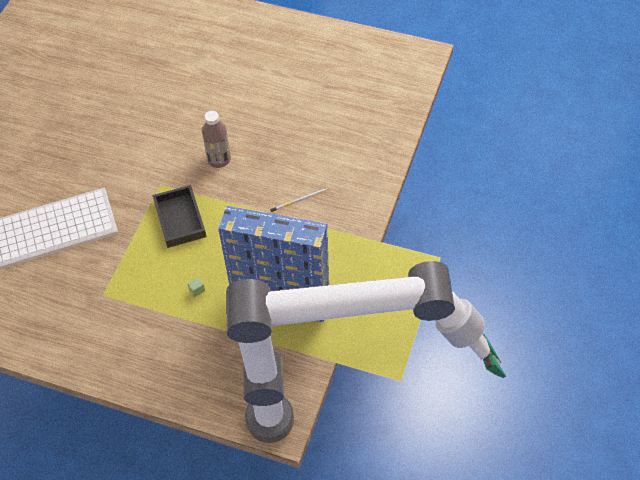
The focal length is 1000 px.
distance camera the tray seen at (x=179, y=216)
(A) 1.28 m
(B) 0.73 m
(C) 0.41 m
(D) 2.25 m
D
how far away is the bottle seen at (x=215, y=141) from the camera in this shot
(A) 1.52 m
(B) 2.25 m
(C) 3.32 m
B
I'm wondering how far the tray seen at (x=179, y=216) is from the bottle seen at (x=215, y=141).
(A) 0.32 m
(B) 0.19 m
B
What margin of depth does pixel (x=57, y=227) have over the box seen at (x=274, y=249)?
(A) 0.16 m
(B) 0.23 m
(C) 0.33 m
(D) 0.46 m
C
